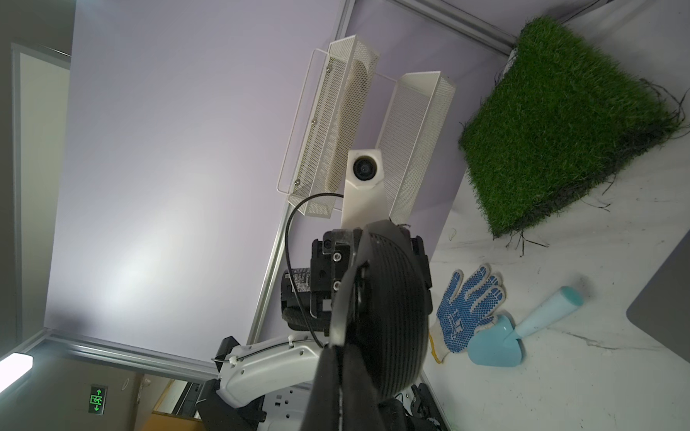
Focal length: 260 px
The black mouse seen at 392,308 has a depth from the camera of 9.7cm.
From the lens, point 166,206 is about 65.1cm away.
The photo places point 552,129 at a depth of 41.7cm.
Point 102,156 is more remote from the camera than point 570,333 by 26.7cm.
